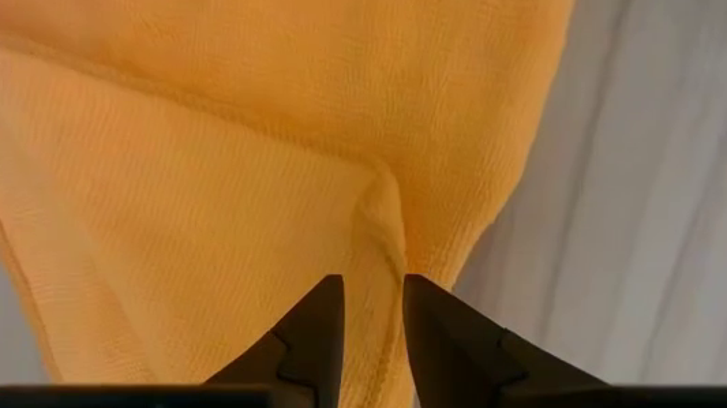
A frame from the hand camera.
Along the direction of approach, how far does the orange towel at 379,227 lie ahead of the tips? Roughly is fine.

3 cm.

